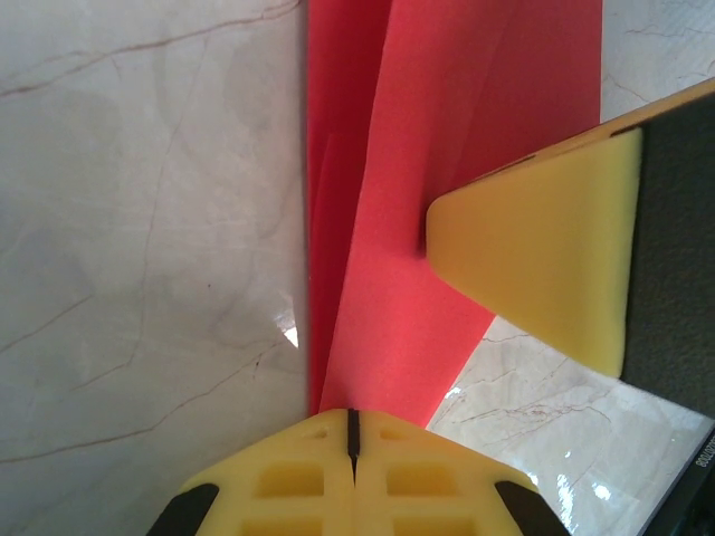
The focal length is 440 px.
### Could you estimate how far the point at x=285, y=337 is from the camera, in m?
0.083 m.

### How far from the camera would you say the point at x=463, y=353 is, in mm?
112 mm.

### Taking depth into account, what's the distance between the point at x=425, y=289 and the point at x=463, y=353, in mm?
25 mm.

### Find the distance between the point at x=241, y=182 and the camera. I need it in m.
0.072 m.

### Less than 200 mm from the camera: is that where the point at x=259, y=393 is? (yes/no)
Yes.

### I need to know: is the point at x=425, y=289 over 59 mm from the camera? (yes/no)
Yes.

